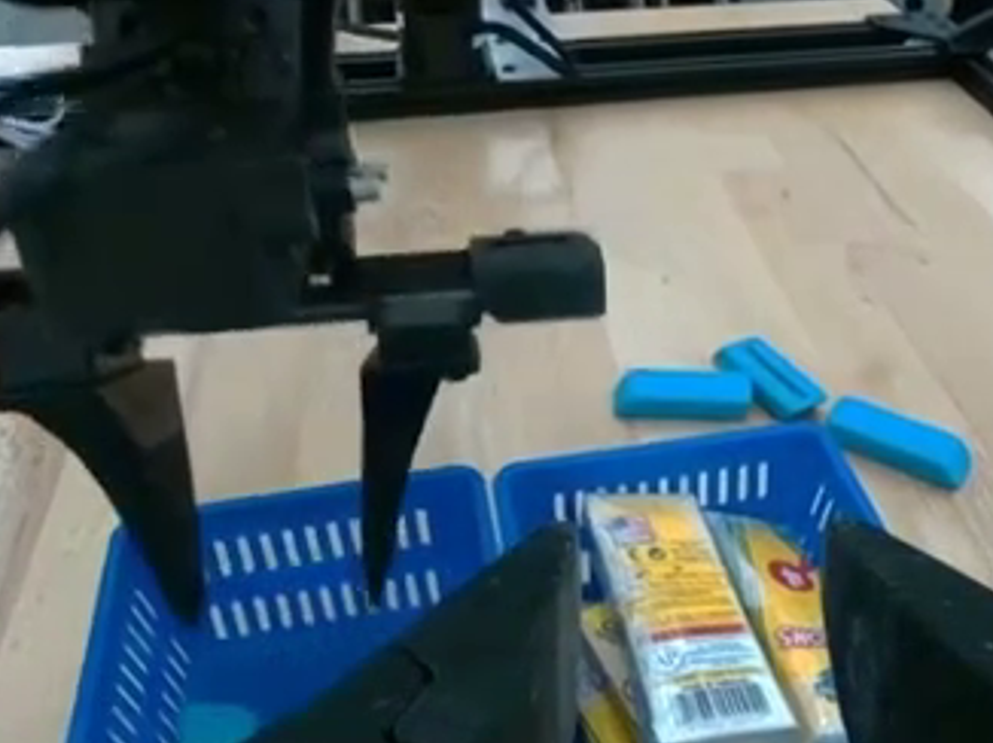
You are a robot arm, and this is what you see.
From the end effector fingertips to the small blue bin @ <772, 473> it is 23.3 cm.
